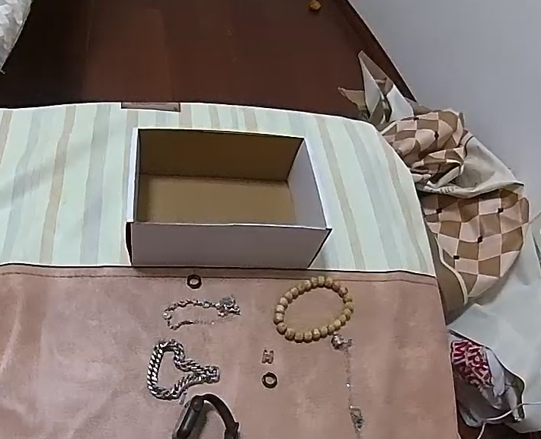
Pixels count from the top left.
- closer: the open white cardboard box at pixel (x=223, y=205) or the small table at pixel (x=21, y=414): The small table
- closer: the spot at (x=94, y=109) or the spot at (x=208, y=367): The spot at (x=208, y=367)
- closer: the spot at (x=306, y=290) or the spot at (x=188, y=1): The spot at (x=306, y=290)
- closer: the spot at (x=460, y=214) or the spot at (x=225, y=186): The spot at (x=225, y=186)
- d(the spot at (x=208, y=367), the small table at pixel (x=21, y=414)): 0.165 m
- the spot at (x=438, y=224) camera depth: 0.916 m
